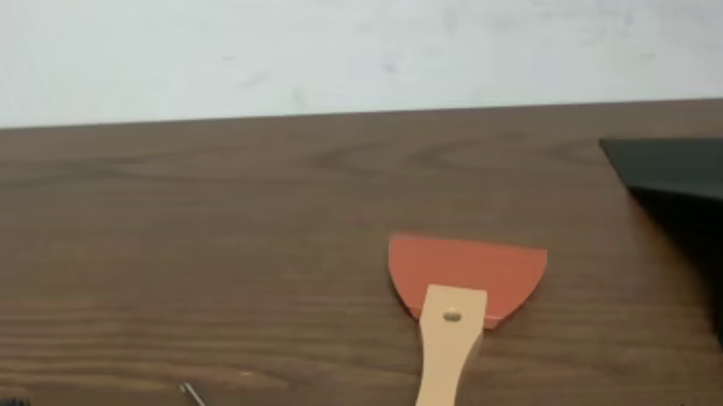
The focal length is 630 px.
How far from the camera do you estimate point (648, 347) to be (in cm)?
33.4

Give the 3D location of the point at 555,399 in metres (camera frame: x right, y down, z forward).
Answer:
(0.095, 0.096, 0.307)

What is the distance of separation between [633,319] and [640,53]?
0.33 m

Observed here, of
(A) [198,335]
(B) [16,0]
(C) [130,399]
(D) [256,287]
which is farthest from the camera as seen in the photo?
(B) [16,0]

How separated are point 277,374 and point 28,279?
0.652 ft

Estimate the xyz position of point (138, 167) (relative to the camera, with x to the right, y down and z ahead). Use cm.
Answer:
(-19.4, -3.1, 54.2)

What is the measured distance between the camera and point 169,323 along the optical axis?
0.36 metres

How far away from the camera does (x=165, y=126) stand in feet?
2.01

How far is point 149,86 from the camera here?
61.0 cm

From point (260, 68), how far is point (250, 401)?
370 mm

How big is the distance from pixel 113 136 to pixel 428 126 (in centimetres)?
30.1

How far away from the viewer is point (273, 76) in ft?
1.98

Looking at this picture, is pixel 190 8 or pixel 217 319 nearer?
pixel 217 319

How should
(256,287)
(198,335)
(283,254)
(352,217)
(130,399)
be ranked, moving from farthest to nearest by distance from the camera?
(352,217) > (283,254) > (256,287) > (198,335) > (130,399)

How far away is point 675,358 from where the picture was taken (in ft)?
1.07

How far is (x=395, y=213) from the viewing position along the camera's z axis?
1.509 feet

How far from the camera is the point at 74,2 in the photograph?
574 mm

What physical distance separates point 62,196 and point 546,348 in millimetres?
390

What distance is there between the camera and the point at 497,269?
372 millimetres

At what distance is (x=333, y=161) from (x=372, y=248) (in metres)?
0.13

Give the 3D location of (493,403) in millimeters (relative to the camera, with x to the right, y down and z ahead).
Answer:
(65, 98, 306)

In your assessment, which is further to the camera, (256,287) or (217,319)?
(256,287)

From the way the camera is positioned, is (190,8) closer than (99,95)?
Yes
